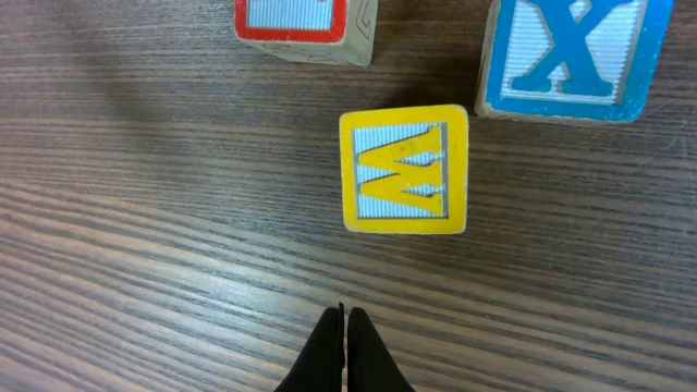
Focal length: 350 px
**I'm trying to tell which is farther from the camera, pixel (528, 340) or pixel (73, 207).**
Pixel (73, 207)

**From where this photo was taken, how far away is pixel (486, 90)?**
Approx. 0.07 metres

**depth from camera for pixel (315, 48)**
Approx. 0.09 metres

**Pixel (345, 66) is how far from the camera?**
Approx. 0.11 metres

**How far from the camera would you say pixel (328, 58) is?**
Approx. 0.10 metres

**In the actual world, pixel (528, 340) is how far from pixel (486, 90)?**
Approx. 0.08 metres

**What is the depth value of pixel (668, 272)?**
Approx. 0.10 metres

